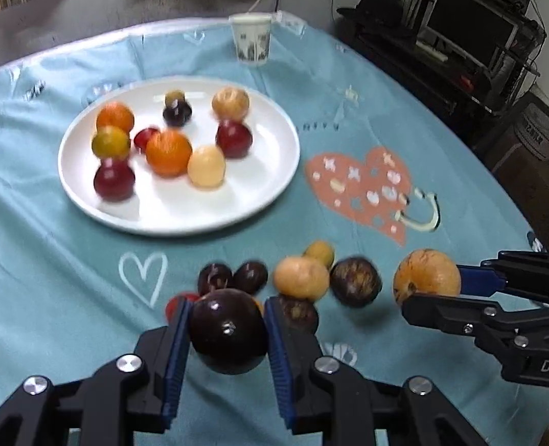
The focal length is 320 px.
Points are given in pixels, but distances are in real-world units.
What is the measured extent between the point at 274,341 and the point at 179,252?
0.574 ft

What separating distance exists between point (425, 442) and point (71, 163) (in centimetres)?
33.7

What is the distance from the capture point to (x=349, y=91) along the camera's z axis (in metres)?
0.464

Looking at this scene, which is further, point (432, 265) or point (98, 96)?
point (98, 96)

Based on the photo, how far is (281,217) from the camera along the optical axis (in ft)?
0.979

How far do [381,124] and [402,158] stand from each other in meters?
0.063

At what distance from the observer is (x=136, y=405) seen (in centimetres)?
6.1

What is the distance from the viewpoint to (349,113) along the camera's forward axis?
42.5 cm

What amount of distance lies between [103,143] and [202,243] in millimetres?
143

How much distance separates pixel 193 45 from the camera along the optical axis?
491 mm

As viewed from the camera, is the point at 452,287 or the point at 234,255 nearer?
the point at 452,287

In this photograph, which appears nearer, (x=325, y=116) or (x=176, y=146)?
(x=176, y=146)

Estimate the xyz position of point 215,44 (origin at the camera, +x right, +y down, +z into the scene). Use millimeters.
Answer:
(-97, -325, 499)

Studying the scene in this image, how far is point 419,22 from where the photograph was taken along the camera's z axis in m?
1.210

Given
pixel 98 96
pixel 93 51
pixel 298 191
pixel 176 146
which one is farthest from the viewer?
pixel 93 51

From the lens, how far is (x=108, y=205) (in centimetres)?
25.8

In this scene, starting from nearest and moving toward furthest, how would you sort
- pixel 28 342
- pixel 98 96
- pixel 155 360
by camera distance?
pixel 155 360 < pixel 28 342 < pixel 98 96

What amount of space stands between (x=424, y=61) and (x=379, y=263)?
0.971 metres

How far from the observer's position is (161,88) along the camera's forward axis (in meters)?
0.365

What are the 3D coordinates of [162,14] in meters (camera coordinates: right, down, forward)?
(-0.365, -0.744, 0.883)

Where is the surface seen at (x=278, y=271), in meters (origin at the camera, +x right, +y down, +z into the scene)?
(0.003, 0.037, 0.238)

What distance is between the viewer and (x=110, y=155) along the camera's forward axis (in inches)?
10.86

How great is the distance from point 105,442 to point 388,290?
0.273 metres
